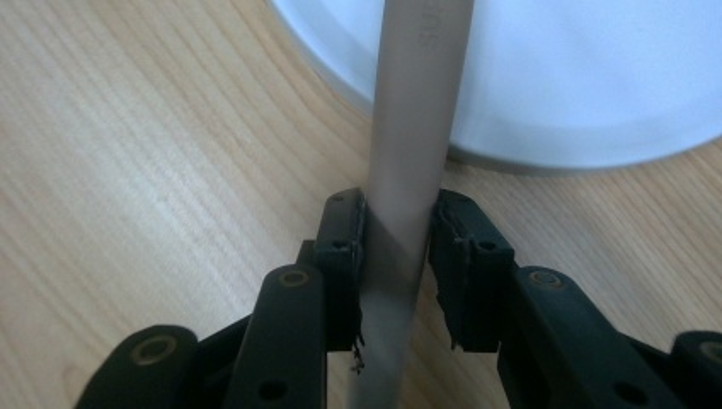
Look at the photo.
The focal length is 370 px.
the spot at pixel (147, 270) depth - 116 millimeters
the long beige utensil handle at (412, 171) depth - 79 millimeters
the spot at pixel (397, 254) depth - 86 millimeters
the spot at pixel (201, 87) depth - 120 millimeters
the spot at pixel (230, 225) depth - 117 millimeters
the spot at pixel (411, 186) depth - 81 millimeters
